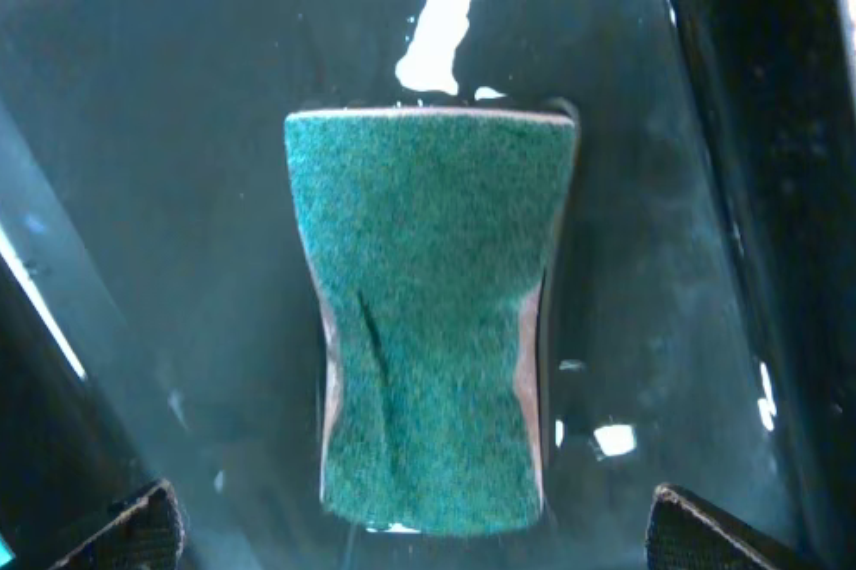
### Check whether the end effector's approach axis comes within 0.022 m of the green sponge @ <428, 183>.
No

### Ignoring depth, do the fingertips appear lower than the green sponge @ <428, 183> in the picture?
Yes.

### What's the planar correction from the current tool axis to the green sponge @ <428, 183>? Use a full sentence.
The gripper should go 0.3 cm to the right and 4.8 cm up.

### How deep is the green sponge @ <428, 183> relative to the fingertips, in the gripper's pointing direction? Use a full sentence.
The approach depth from the fingertips to the green sponge @ <428, 183> is about 3.5 cm.

